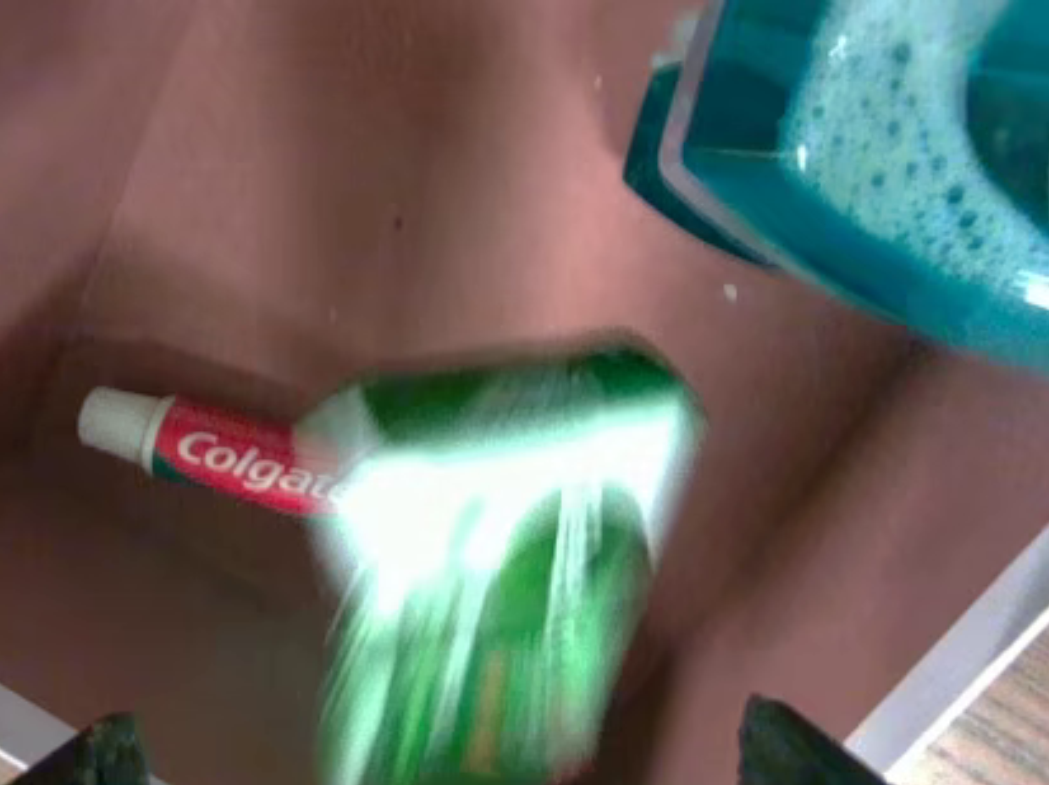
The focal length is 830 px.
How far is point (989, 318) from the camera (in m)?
0.071
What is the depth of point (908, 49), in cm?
6.4
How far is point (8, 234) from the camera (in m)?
0.182
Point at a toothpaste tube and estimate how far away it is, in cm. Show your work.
Pixel: (191, 443)
Endpoints: (201, 484), (221, 413)
Span in pixels = sqrt((221 - 201)^2 + (484 - 413)^2) = 74 px
Physical span: about 1.9 cm
Distance = focal length * physical span / span in pixels = 830 * 1.9 / 74 = 21.3 cm
